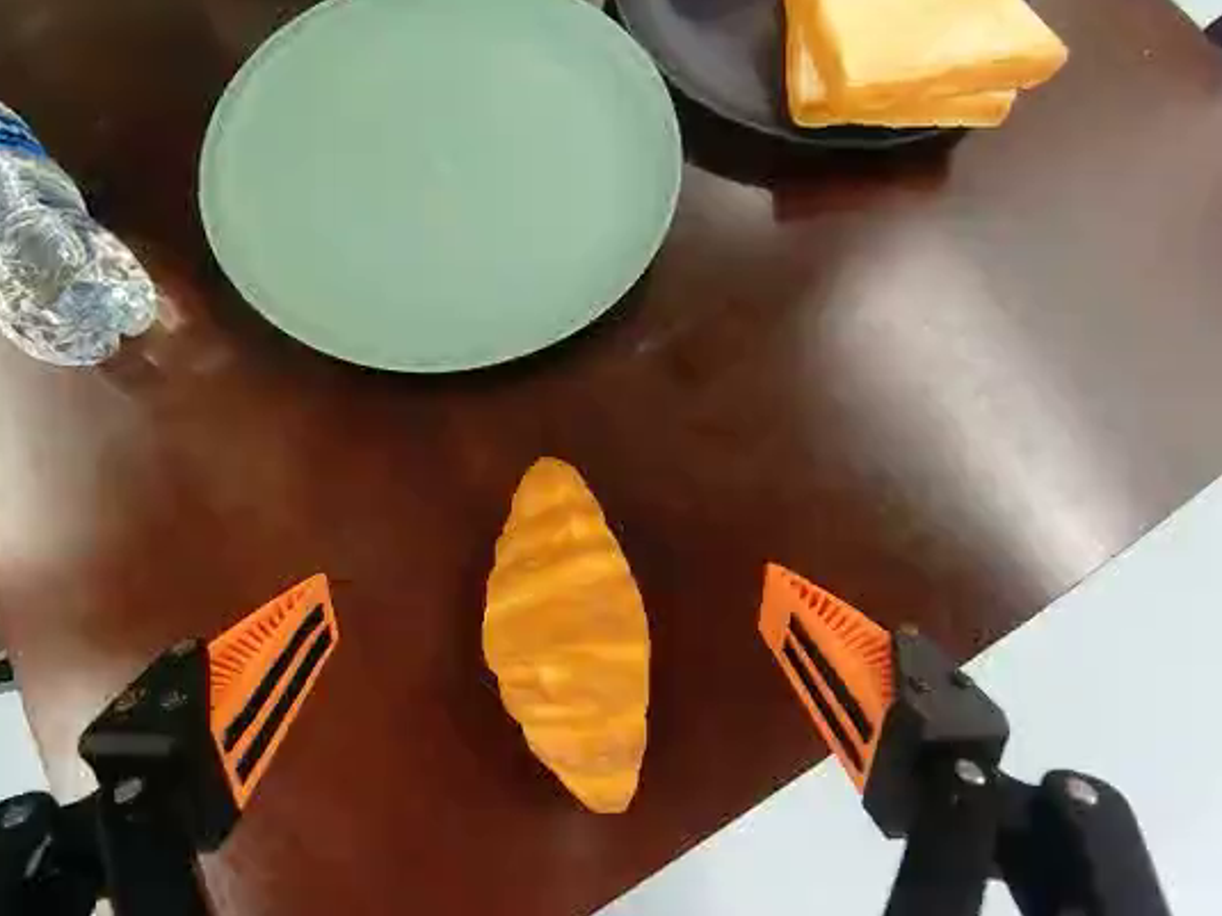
Which would take more copies to span the length of a table: the green plate located at (439, 163) or the orange croissant?
the orange croissant
If someone wrote a plus sign in front of their answer for the length of the orange croissant minus the length of the green plate located at (439, 163), did they err?
yes
